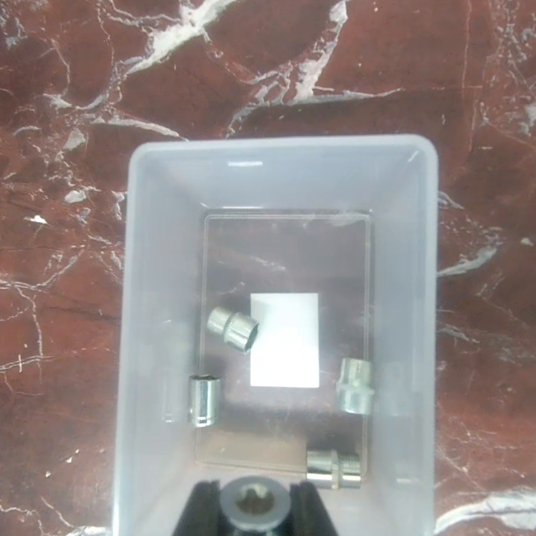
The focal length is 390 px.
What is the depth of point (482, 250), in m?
0.19
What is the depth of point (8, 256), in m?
0.23
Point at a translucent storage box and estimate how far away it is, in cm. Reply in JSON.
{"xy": [281, 230], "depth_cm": 20.8}
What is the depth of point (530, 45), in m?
0.20
